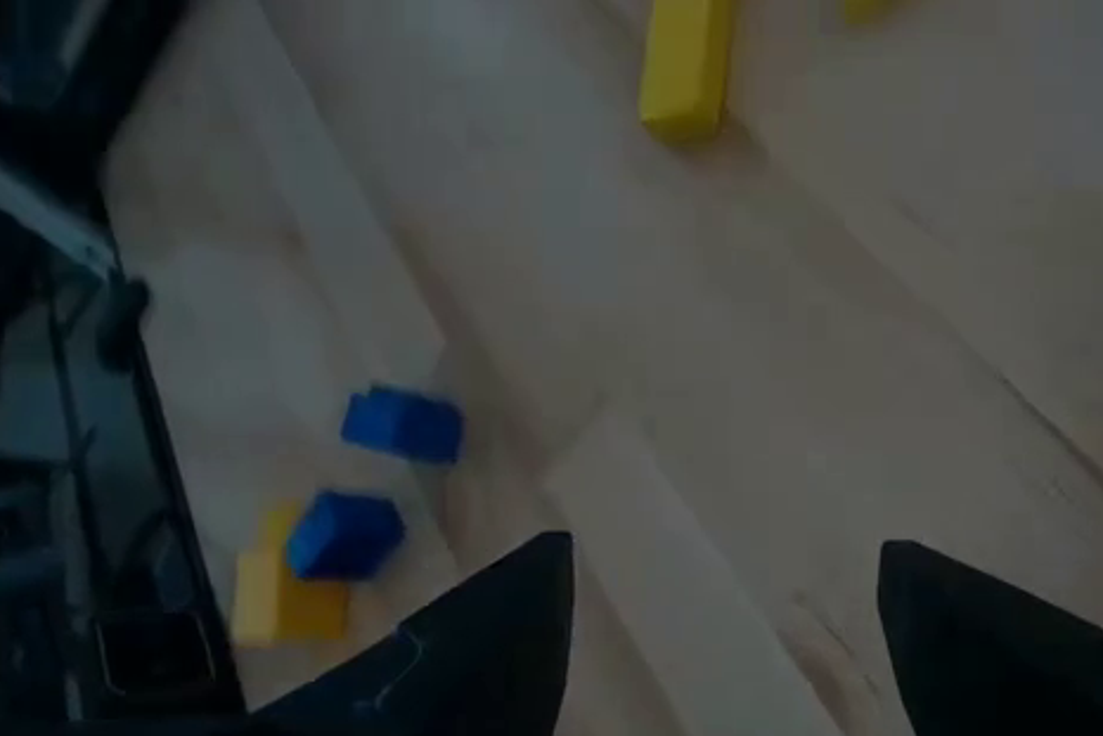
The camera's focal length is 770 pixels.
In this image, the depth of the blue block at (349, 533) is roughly 29.2 centimetres.
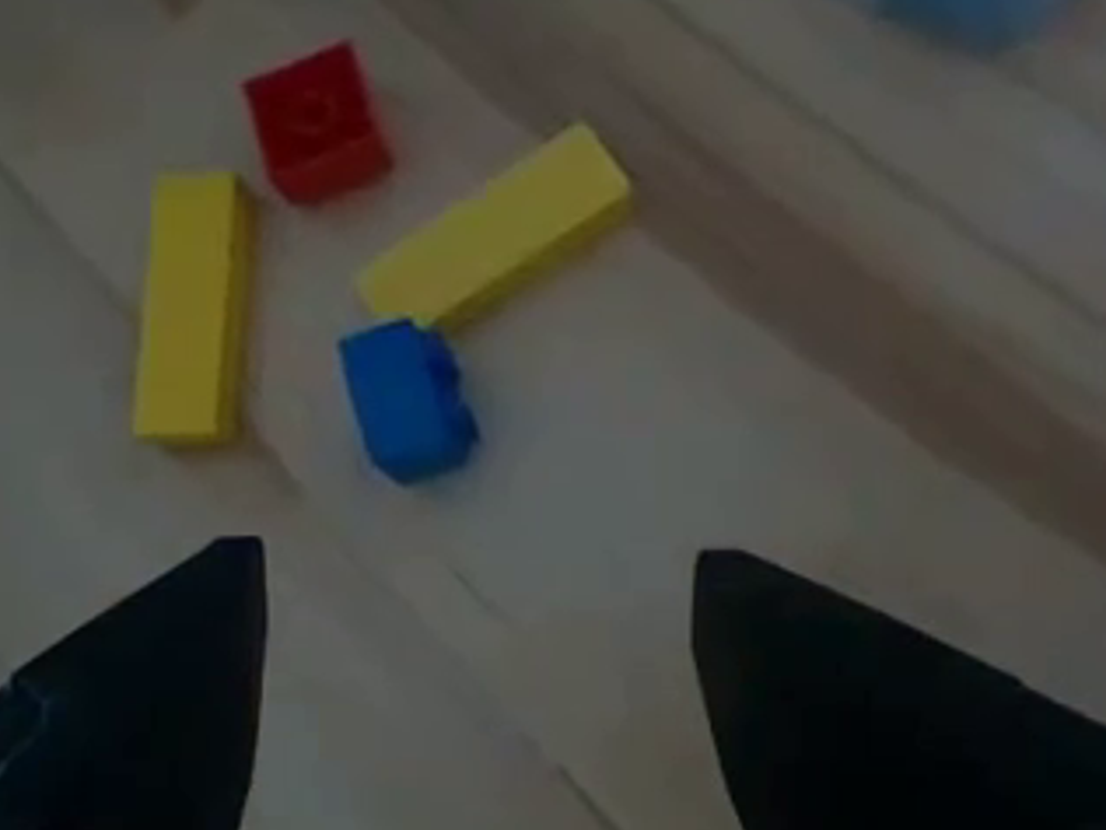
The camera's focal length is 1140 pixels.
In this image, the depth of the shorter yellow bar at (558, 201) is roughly 28.8 centimetres.
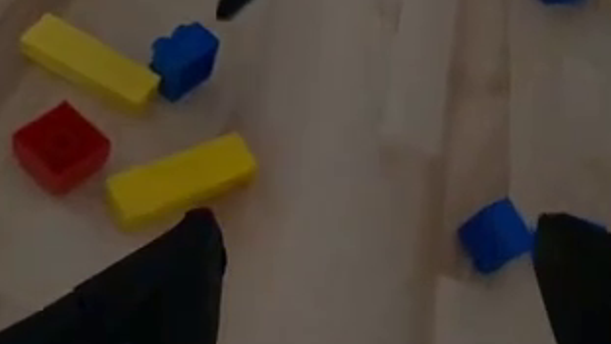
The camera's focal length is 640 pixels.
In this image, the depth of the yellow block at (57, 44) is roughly 34.0 centimetres.
